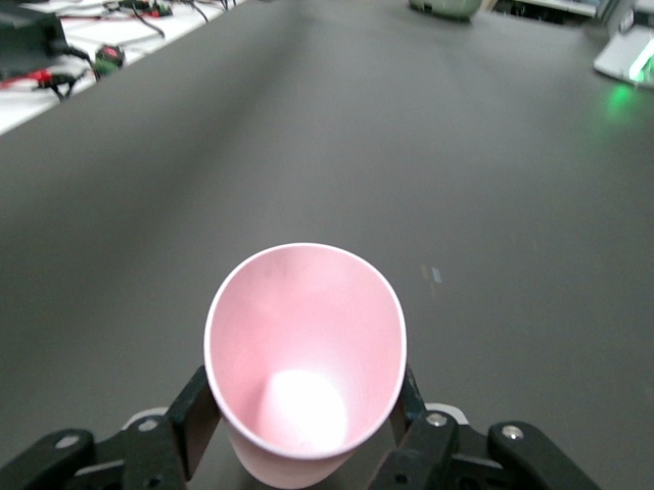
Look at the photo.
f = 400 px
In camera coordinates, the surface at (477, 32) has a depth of 1.129 m.
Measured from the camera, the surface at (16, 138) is 0.390 m away.
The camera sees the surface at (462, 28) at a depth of 1.149 m.
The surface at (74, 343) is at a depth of 0.236 m.
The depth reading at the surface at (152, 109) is 0.478 m.
